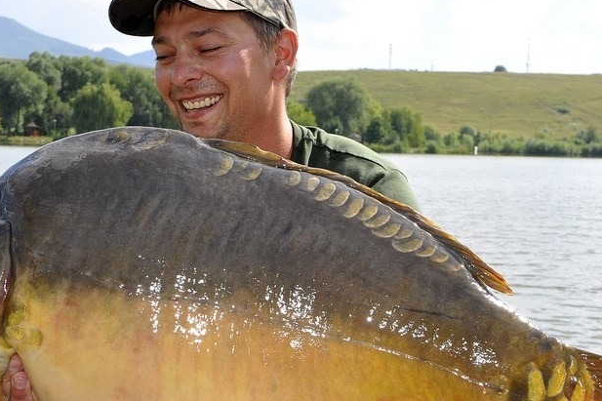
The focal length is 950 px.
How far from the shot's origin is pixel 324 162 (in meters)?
2.81

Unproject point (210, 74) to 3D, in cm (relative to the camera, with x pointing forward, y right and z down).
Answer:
(263, -25, -34)

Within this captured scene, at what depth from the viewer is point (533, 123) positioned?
6356cm

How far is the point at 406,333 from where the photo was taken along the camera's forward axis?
1517 mm

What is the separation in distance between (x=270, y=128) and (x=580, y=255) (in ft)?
31.3

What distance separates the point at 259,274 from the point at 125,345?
0.24 metres

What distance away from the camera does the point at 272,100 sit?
275cm

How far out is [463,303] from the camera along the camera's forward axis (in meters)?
1.53

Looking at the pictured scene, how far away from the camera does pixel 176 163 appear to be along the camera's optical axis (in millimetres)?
1618

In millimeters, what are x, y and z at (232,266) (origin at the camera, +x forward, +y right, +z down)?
(1546, -111, 108)

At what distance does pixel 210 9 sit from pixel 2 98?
37.7m

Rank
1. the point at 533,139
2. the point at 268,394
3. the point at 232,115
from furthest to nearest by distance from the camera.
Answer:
the point at 533,139 > the point at 232,115 > the point at 268,394

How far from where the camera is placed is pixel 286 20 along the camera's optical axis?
276 centimetres

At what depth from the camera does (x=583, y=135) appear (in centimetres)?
5675

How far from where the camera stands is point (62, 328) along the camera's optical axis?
1513 mm

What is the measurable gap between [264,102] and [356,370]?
1340mm

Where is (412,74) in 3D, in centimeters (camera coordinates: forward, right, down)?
(7751, 891, -1008)

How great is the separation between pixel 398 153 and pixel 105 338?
143 feet

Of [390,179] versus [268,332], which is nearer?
[268,332]

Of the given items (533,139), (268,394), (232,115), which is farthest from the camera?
(533,139)

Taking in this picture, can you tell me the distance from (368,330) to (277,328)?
0.48ft

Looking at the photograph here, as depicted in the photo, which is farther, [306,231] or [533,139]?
[533,139]
